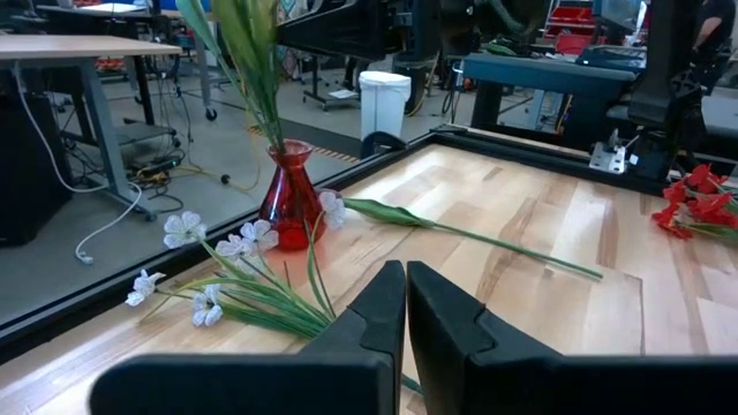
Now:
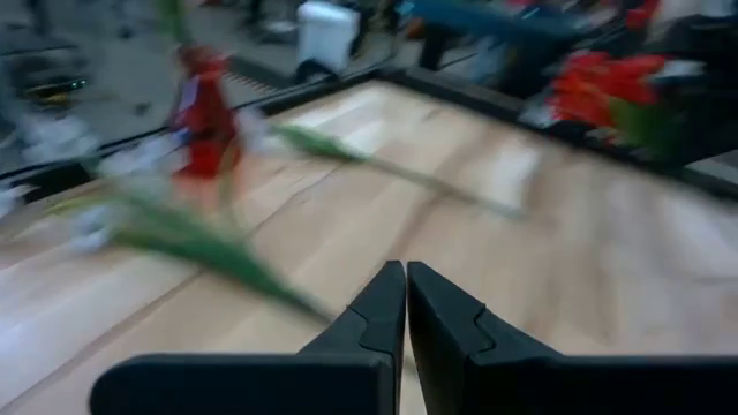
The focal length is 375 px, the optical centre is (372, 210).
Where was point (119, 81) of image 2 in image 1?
[206, 157]
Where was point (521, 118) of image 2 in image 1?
[591, 164]
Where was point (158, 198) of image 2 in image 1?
[258, 275]
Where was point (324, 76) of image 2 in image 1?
[389, 147]
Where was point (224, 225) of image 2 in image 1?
[312, 296]
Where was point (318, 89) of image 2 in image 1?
[385, 158]
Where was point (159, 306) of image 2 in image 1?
hidden
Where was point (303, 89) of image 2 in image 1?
[372, 160]
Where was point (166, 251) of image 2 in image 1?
[266, 323]
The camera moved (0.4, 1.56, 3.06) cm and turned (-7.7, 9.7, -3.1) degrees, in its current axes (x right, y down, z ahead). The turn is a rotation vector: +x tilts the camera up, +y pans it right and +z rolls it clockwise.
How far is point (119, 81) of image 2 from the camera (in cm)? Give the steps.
In image 1: (206, 157)
Lens distortion: small
Without the rotation = (206, 157) rotated by (7.7, -9.7, 3.1) degrees = (121, 84)
Shift in y = 84 - 81 = 3 px, too small to triangulate
Depth by eye ≈ 255.1 cm
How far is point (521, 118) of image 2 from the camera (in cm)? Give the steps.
In image 1: (591, 164)
Lens distortion: small
Without the rotation = (591, 164) rotated by (7.7, -9.7, 3.1) degrees = (520, 127)
Shift in y = 127 - 118 = 9 px, too small to triangulate
Depth by eye ≈ 64.1 cm
